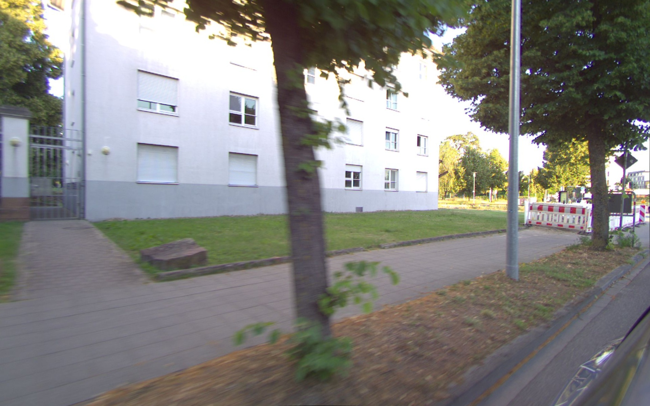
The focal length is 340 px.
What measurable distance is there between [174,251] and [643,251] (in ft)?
39.1

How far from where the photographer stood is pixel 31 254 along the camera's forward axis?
6.31 m

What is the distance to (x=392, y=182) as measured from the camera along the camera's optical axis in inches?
924

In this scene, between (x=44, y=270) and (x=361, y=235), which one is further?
(x=361, y=235)

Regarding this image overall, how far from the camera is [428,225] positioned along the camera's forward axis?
1265cm

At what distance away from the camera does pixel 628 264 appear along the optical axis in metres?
7.54

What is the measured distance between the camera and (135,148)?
1288cm

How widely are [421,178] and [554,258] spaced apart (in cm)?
1823

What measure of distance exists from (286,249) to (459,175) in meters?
59.7

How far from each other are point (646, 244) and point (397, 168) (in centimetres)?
1446

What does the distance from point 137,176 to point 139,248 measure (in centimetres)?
676

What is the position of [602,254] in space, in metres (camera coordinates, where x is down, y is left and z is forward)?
(1.31, -6.85, 8.17)

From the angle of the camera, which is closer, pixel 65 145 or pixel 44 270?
pixel 44 270

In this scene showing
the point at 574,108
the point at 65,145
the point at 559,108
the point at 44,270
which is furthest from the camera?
the point at 65,145

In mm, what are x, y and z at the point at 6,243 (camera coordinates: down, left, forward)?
(876, 6461, 6913)

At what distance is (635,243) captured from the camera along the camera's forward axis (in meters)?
10.2

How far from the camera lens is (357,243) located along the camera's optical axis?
27.8ft

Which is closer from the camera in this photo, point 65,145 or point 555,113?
point 555,113

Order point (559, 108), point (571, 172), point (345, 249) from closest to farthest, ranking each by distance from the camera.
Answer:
point (345, 249) → point (559, 108) → point (571, 172)

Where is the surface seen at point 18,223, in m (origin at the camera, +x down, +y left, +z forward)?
(0.72, 9.20, 10.22)

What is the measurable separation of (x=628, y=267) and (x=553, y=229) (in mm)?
7788

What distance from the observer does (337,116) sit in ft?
9.04

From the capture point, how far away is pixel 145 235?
8779mm
